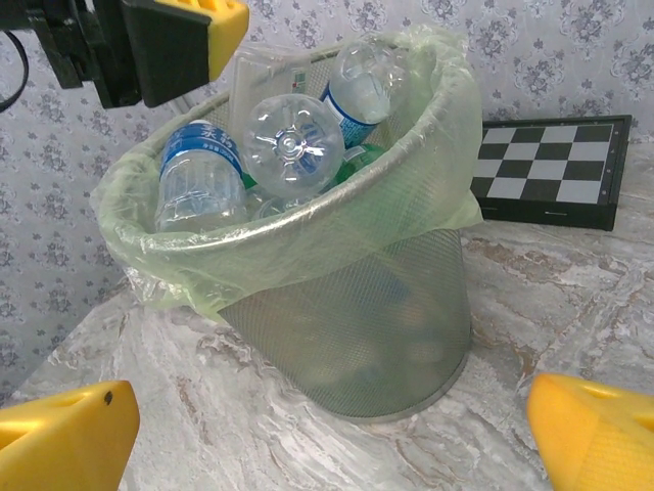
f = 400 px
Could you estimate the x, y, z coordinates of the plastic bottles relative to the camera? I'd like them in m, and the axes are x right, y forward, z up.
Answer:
(-0.020, 0.235, 0.060)
